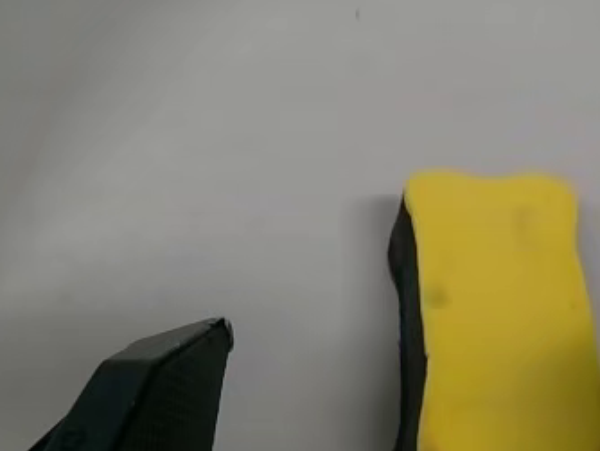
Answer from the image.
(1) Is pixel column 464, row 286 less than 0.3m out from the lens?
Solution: Yes.
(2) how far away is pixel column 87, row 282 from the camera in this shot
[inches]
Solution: About 5.6in.
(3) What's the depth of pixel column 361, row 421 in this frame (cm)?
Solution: About 12.9cm.
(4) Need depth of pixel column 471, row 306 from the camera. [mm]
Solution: About 124mm.
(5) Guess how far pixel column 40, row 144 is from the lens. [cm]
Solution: About 15.9cm.
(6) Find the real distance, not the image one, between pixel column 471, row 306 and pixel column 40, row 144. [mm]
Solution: About 97mm.
